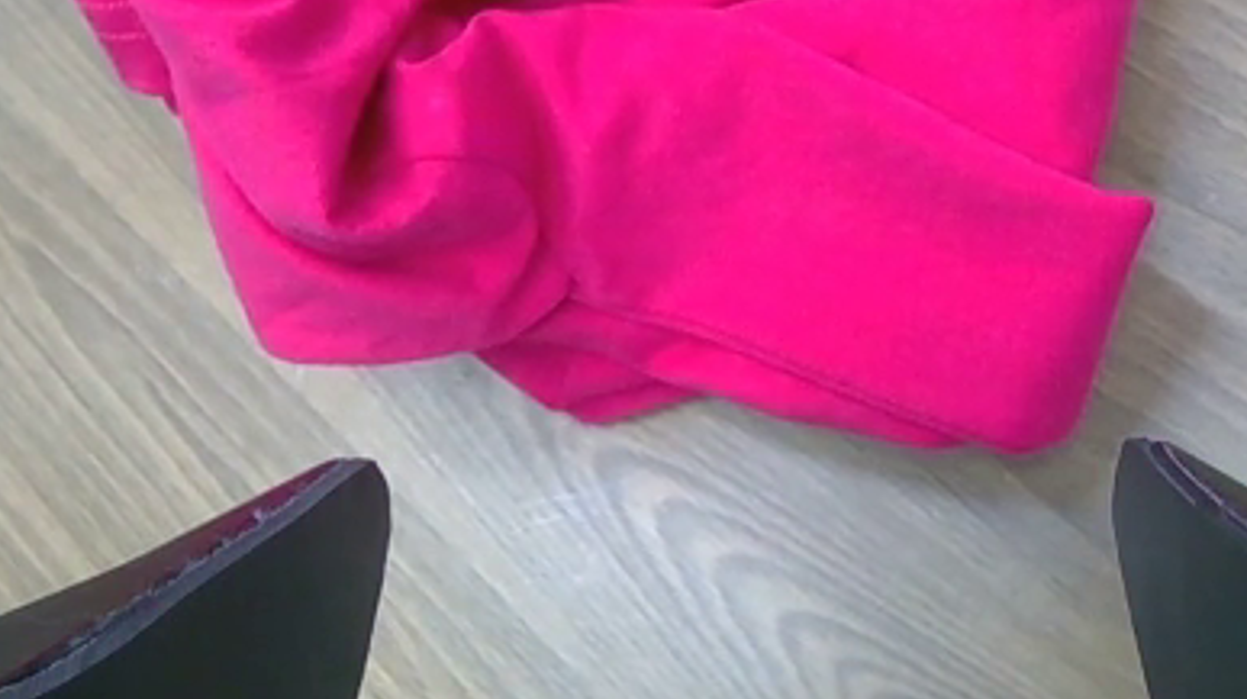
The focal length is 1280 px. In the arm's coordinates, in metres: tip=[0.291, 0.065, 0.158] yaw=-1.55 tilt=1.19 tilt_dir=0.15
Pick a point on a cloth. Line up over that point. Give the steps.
Cloth: pixel (623, 17)
Where the gripper would land: (970, 571)
Error right in the picture ≈ -0.053 m
Error up in the picture ≈ 0.107 m
Picture right, in the arm's axes = (cos(yaw), sin(yaw)) = (cos(-1.55), sin(-1.55)) = (0.021, -1.000)
Picture up, in the arm's axes = (-sin(yaw), cos(yaw)) = (1.000, 0.021)
Move = error right × picture right + error up × picture up = -0.053 × (0.021, -1.000) + 0.107 × (1.000, 0.021) = (0.106, 0.055) m
New position = tip + move = (0.291, 0.065) + (0.106, 0.055) = (0.397, 0.120) m
Length of the move = √(0.106² + 0.055²) = 0.119 m
Already lined up (within 0.02 m)? 0.119 ≥ 0.02, so no
